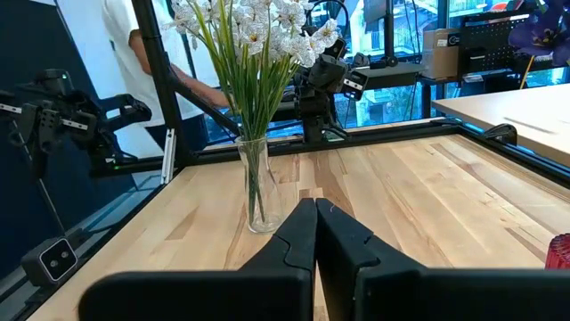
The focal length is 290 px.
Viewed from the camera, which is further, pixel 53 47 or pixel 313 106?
pixel 53 47

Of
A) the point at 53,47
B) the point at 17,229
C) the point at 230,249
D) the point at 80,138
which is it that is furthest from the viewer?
the point at 53,47

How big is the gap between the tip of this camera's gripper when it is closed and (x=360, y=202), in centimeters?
38.8

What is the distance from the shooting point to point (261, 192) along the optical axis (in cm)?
42.6

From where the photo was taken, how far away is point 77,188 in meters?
2.411

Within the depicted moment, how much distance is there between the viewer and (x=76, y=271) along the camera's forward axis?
15.86 inches

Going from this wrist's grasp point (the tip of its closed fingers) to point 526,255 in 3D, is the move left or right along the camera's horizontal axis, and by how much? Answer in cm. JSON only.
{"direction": "right", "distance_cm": 25.2}

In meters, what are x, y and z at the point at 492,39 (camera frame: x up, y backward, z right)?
(0.884, -2.076, 1.470)

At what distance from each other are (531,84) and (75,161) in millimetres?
3749

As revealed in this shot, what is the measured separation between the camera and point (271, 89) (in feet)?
1.229

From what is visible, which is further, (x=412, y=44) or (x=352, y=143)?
(x=412, y=44)

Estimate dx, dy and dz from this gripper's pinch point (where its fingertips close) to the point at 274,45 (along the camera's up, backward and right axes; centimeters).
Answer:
(15.4, -23.0, -2.9)

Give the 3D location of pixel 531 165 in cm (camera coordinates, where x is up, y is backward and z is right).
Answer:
(-0.7, -50.9, 42.9)

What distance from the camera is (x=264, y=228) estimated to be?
1.445 ft

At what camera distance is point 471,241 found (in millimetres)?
352

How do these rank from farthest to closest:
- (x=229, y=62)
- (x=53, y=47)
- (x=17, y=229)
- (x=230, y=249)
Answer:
(x=53, y=47) > (x=17, y=229) > (x=230, y=249) > (x=229, y=62)

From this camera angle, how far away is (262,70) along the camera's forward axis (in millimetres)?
356

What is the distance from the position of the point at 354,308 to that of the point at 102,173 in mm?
920

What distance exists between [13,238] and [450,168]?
2.564m

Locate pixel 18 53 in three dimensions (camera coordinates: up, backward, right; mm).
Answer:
(718, -1899, -1806)

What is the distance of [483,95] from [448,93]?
1.430m

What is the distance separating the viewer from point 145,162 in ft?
2.675

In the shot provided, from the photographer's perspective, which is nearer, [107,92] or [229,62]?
[229,62]

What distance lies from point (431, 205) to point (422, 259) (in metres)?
0.132

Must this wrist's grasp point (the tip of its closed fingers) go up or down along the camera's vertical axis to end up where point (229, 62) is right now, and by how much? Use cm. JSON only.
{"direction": "up", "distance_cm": 13.5}

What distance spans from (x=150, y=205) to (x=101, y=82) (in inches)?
102.73

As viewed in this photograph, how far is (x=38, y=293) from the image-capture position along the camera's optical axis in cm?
36.1
